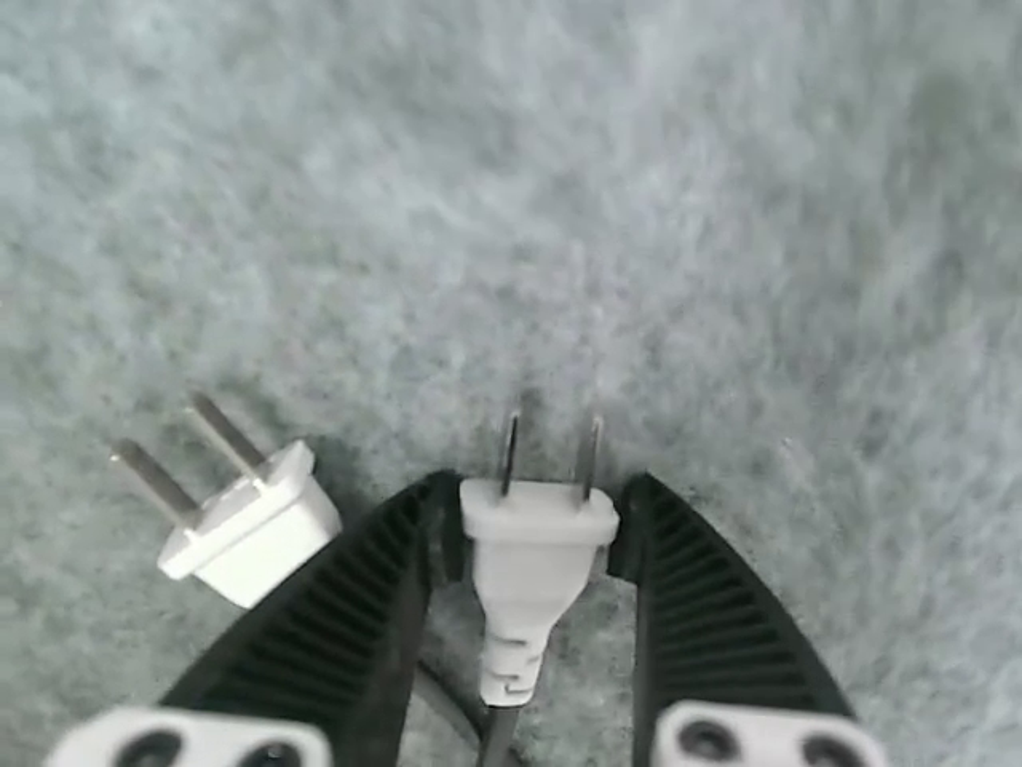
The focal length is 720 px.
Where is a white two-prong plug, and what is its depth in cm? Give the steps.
Location: (261, 528)
Edge pixels: (171, 533), (307, 448)
Size in pixels = √((307 − 171)² + (533 − 448)²) = 160 px
Physical size ≈ 2.5 cm
Depth = focal length × physical size / size in pixels = 720 × 2.5 / 160 = 11.2 cm
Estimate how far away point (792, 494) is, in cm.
13.6
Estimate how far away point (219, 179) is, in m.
0.10
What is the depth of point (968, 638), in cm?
15.8
